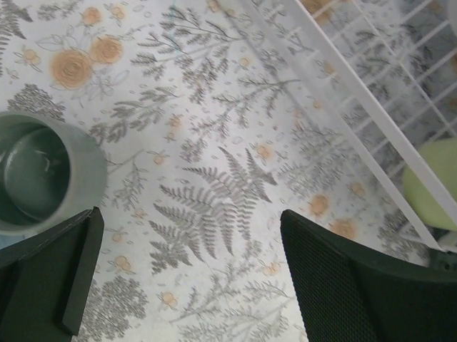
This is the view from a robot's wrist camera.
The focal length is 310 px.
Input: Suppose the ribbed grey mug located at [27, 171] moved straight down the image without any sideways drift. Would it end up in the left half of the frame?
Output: Yes.
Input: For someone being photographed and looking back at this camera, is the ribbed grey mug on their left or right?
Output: Right.
